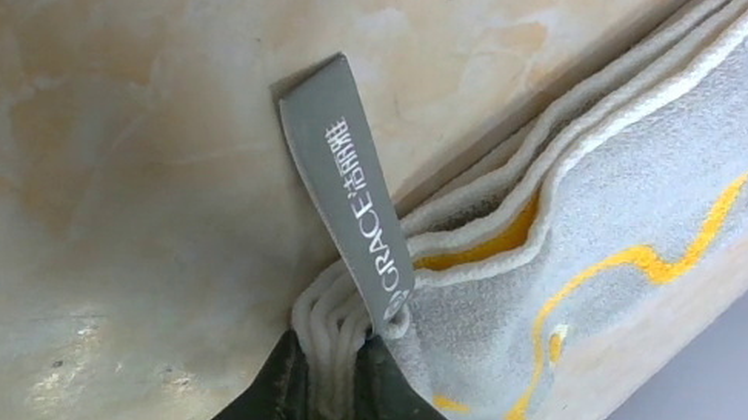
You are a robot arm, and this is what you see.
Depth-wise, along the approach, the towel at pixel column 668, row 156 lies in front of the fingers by 0.05 m.
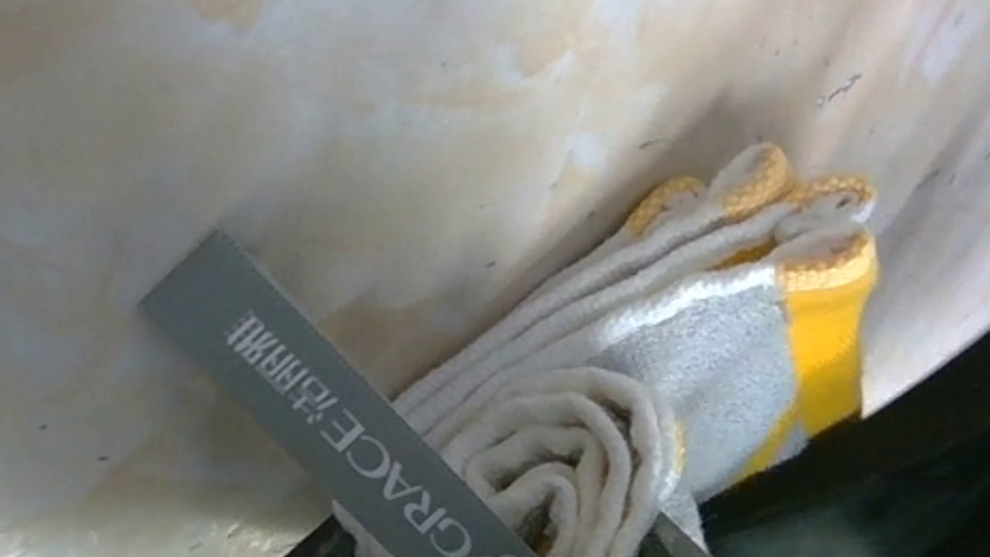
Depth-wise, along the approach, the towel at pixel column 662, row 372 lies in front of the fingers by 0.02 m.
